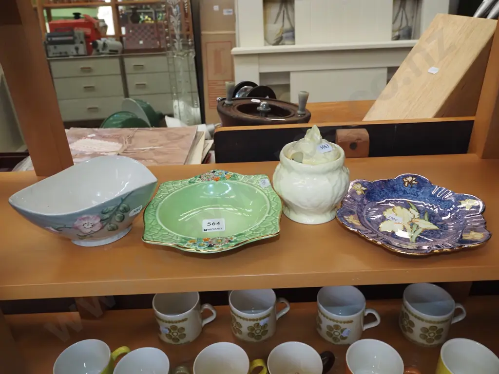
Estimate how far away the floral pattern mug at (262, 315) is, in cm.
75.5
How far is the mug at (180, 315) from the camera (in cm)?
75.6
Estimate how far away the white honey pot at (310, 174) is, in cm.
52.1
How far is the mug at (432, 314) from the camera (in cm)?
73.5
